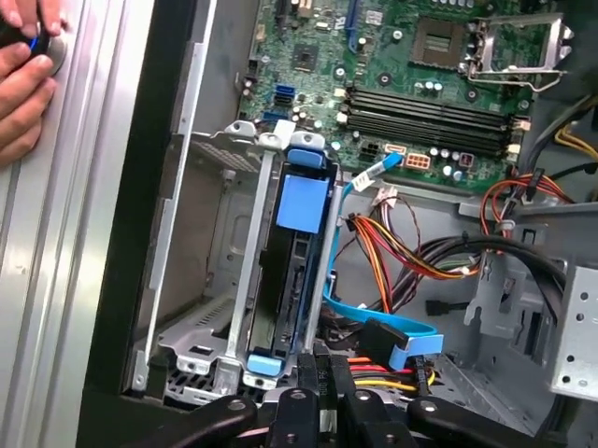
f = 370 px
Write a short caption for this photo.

An open desktop computer case shows its circuit board, drive cage and loose cables.

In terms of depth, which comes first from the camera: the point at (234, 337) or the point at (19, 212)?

The point at (234, 337).

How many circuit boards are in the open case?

Just one

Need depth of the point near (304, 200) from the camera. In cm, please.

18.4 centimetres.

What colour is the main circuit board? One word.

Green

